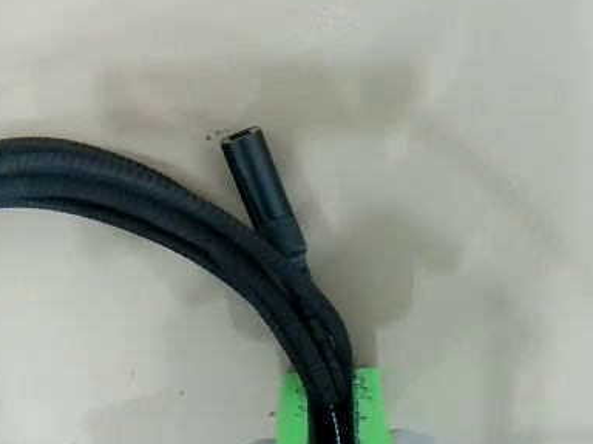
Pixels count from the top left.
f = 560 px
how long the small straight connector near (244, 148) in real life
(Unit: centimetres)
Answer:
Roughly 3.3 centimetres.
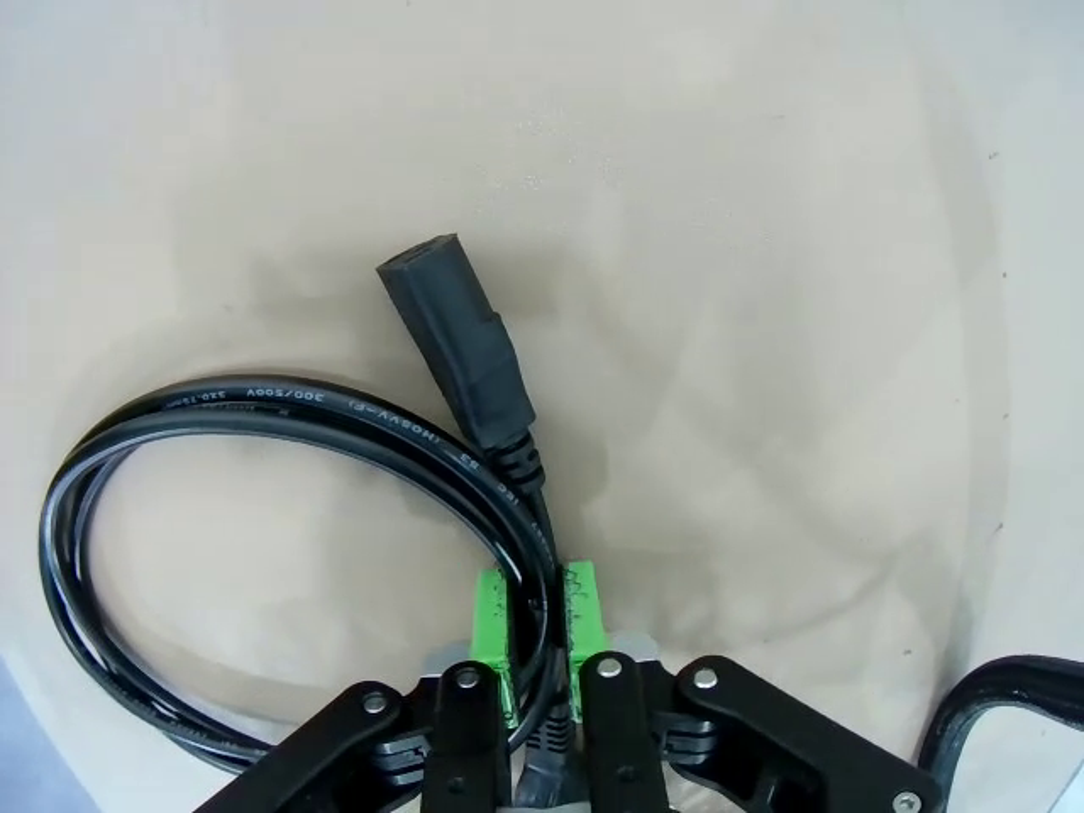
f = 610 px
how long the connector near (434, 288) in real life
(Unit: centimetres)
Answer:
Roughly 4.8 centimetres.
